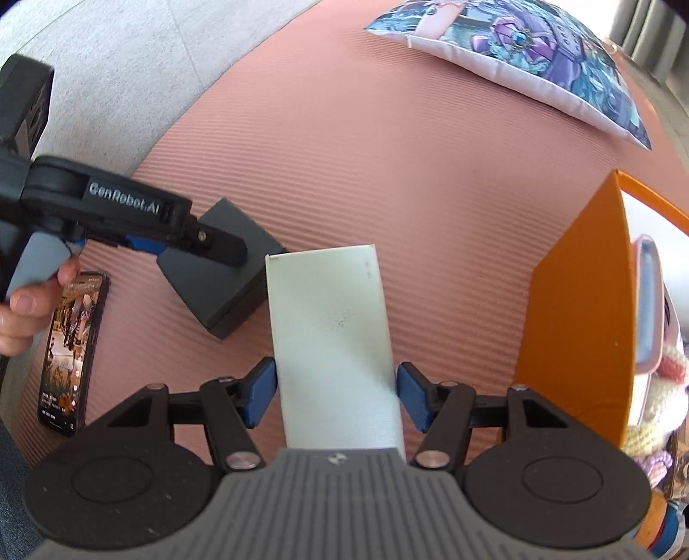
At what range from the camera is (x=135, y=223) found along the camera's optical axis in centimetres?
11.6

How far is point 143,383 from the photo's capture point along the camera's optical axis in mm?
208

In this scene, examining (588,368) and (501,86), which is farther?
(501,86)

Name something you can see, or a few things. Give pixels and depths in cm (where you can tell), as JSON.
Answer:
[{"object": "knitted toy", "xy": [663, 388]}, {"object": "printed pillow", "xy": [517, 56], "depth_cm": 23.3}, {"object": "tall white box", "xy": [332, 336], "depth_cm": 14.1}, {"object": "orange container", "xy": [573, 323], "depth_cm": 12.9}, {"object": "phone", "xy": [71, 349], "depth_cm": 21.2}]

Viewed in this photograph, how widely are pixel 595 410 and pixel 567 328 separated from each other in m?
0.058

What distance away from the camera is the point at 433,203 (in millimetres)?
246

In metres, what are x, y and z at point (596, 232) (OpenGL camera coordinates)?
(0.130, 0.029, -0.123)

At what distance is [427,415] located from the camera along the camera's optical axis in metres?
0.091

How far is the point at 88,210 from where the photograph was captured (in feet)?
0.313

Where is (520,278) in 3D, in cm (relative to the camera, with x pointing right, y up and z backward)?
(13.5, 0.9, -21.4)

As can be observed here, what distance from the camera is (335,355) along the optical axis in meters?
0.138

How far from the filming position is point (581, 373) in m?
0.108

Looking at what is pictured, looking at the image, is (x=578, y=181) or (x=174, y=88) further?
(x=174, y=88)

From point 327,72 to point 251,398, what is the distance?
39.4cm

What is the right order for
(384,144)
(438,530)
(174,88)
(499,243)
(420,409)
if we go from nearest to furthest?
(438,530)
(420,409)
(499,243)
(384,144)
(174,88)

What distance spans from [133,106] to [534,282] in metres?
0.432

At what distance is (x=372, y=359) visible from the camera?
0.453ft

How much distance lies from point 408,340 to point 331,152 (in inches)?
7.18
